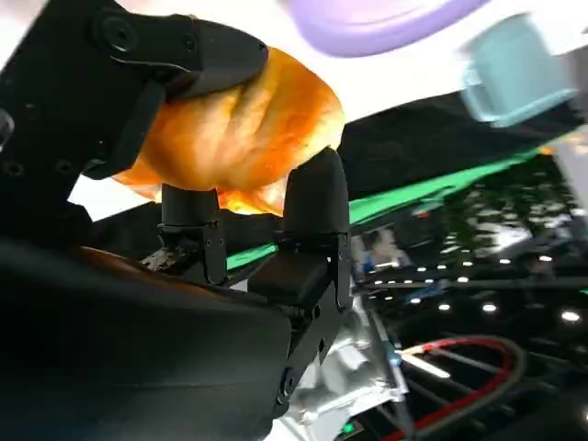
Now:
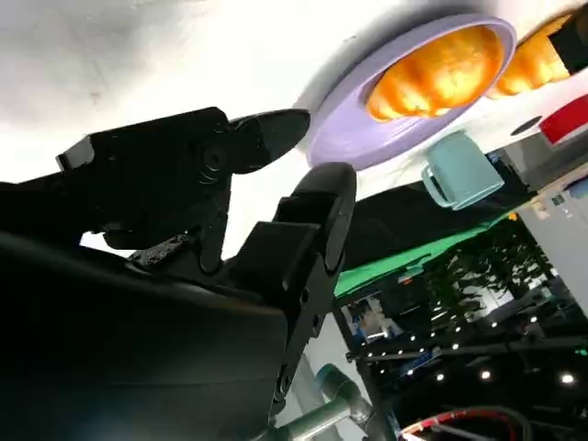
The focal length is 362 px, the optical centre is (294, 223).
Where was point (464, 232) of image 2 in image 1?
[493, 164]
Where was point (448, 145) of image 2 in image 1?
[504, 35]
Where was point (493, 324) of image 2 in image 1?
[504, 261]
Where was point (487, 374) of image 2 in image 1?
[491, 307]
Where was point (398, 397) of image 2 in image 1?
[401, 322]
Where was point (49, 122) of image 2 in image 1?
out of view
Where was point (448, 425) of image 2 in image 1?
[447, 350]
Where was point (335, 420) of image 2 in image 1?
[337, 347]
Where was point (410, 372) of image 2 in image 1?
[415, 301]
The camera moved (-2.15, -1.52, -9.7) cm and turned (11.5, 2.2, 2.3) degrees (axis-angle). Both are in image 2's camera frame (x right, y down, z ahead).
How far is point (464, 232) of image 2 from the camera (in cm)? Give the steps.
Same point in image 1: (493, 164)
Lens distortion: small
Without the rotation = (493, 164) rotated by (-11.5, -2.2, -2.3) degrees = (472, 230)
Disparity in x = 472 - 464 = 8 px, too small to triangulate
Estimated depth ≈ 103.9 cm
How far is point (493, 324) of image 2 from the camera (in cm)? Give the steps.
Same point in image 1: (504, 261)
Lens distortion: small
Without the rotation = (504, 261) rotated by (-11.5, -2.2, -2.3) degrees = (496, 327)
Disparity in x = 496 - 493 = 3 px, too small to triangulate
Estimated depth ≈ 438.6 cm
